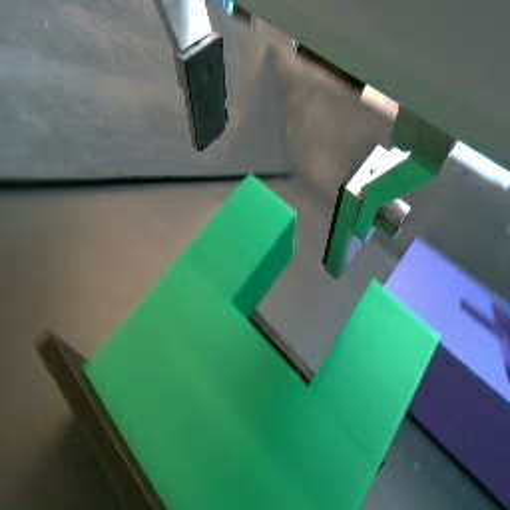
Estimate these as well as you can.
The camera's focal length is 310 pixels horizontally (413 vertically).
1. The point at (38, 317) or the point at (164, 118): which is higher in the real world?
The point at (164, 118).
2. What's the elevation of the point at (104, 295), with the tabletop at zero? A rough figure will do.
0 inches.
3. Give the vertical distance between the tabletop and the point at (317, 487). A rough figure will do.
2 inches.
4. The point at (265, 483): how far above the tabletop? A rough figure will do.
2 inches.
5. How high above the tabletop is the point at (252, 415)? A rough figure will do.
2 inches.
